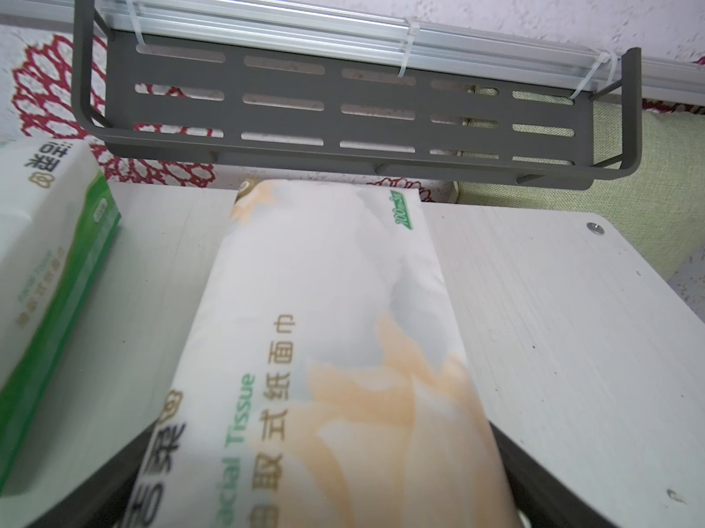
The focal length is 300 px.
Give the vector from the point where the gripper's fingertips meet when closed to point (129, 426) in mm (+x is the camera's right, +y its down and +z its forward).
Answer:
(-76, 8, 9)

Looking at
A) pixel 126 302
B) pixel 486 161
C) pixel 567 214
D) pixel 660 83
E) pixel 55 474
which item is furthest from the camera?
pixel 660 83

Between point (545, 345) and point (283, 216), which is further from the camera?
point (545, 345)

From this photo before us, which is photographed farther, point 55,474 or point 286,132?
point 286,132

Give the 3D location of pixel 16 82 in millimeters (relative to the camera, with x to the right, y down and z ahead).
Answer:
(-350, -179, 277)

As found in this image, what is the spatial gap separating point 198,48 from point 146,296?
22.1 centimetres

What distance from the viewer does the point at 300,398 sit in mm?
65

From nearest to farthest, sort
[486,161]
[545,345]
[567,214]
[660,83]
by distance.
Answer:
[545,345] → [567,214] → [486,161] → [660,83]

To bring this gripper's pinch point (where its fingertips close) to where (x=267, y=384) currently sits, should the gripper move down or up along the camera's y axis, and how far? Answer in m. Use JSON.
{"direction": "up", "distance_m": 0.024}

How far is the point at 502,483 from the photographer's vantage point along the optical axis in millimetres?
64

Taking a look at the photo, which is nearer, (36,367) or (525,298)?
(36,367)

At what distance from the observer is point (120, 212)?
16.8 centimetres

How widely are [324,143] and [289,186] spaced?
6.39 inches

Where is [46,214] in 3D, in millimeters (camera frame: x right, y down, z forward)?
(-117, -18, 103)

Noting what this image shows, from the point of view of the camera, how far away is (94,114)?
0.680 feet

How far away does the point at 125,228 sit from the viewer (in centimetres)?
16.0

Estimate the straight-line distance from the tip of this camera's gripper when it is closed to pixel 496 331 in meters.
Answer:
0.11

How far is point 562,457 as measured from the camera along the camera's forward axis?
0.13 m

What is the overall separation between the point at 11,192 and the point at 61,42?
0.957 ft

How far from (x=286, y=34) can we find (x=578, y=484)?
33.3 centimetres

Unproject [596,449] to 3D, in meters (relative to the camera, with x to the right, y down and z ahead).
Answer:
(0.101, 0.072, 0.133)

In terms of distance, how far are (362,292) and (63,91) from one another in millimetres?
416

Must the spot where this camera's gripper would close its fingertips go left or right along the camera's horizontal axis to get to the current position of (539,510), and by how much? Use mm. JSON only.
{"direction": "right", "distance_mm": 47}

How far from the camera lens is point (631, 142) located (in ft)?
1.00

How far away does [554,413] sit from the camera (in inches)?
5.47

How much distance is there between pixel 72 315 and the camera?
118 mm

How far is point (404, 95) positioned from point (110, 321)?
0.27 meters
